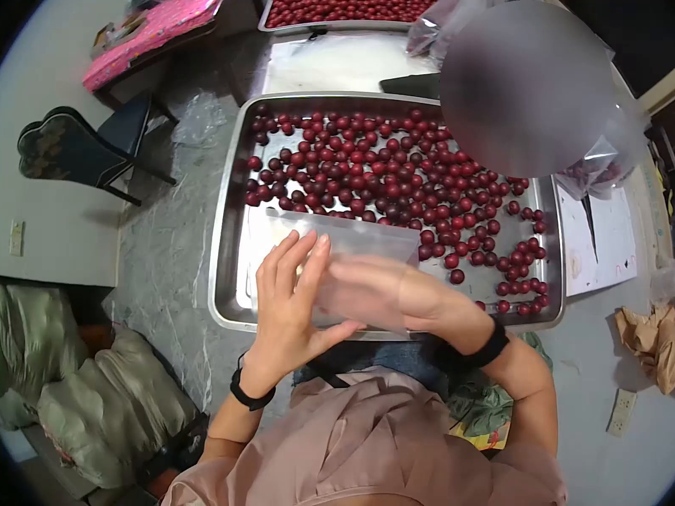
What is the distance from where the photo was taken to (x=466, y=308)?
0.712 feet

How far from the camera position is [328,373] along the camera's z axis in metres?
0.49

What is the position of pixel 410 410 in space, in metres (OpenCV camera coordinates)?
(0.104, 0.233, 0.322)

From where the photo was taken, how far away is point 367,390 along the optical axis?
0.35 m

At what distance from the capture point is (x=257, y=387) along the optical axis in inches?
10.21

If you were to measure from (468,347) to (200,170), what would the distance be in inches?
65.20

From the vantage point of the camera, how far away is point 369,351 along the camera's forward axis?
1.922 feet

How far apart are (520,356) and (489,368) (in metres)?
0.04

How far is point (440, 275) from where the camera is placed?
0.39 m

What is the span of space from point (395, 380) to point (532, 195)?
1.512ft

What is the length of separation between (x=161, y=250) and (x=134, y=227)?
0.34 metres

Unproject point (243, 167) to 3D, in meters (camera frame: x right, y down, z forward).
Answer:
(-0.156, -0.140, 0.394)

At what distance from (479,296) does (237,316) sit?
0.38m

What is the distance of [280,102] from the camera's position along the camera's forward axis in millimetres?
398

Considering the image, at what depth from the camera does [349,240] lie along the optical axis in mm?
254

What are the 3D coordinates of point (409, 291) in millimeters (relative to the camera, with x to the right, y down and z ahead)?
(58, 32, 205)

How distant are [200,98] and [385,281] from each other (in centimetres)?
180.0

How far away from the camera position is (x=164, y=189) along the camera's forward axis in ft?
4.32
